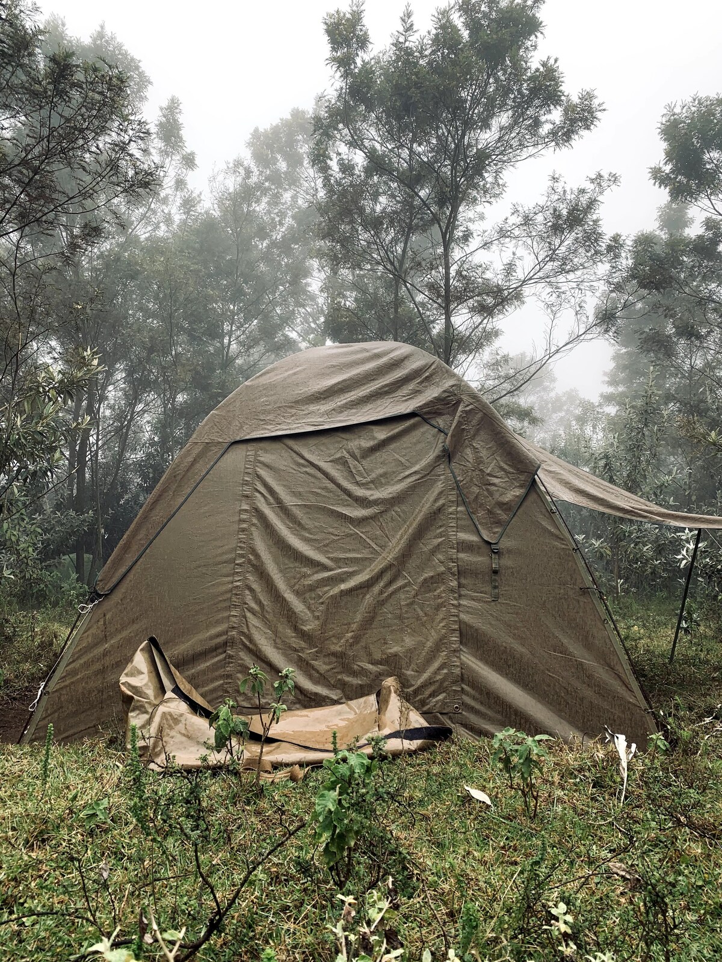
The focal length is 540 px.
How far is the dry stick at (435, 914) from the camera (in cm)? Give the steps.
Edge pixels: (419, 875), (448, 947)
True size: about 17.8 cm
Size in the image = sqrt((448 - 419)^2 + (947 - 875)^2) = 78 px
Depth = focal length * true size / size in the image = 540 * 17.8 / 78 = 123.2 cm
